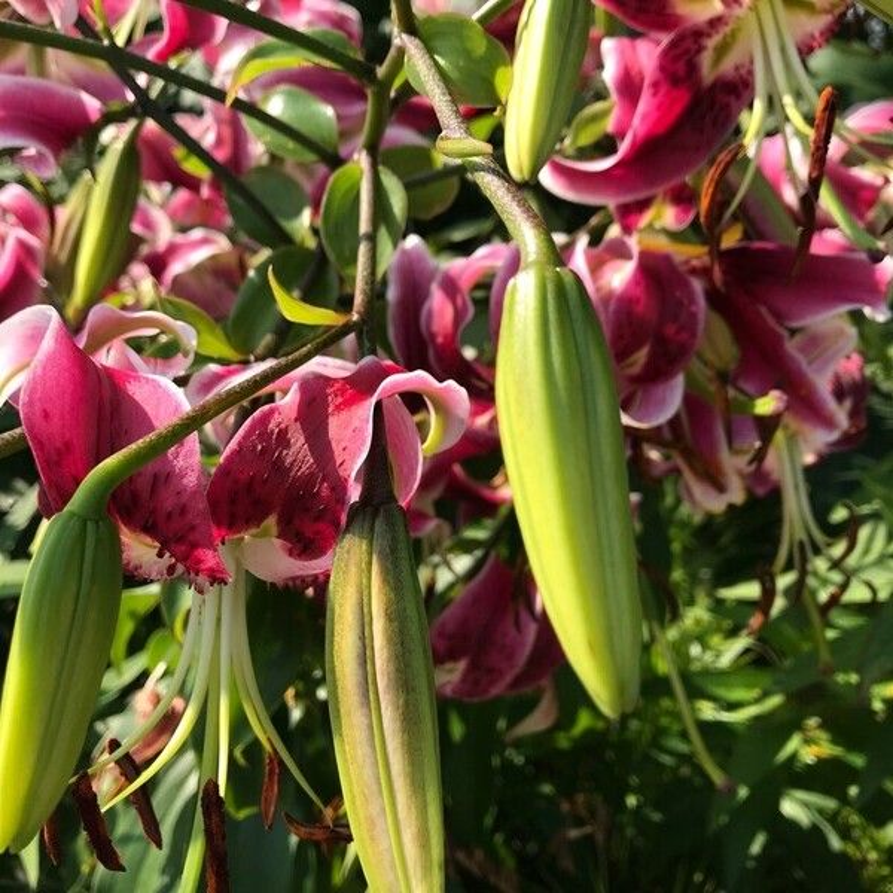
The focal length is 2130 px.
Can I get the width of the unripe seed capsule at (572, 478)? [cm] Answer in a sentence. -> The unripe seed capsule at (572, 478) is approximately 2.0 centimetres in width.
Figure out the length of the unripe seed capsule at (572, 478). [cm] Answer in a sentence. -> Along its longest axis, the unripe seed capsule at (572, 478) measures 8.0 centimetres.
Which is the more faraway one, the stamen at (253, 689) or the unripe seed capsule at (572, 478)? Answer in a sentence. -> From the camera's viewpoint, the farther of the stamen at (253, 689) and the unripe seed capsule at (572, 478) is the stamen.
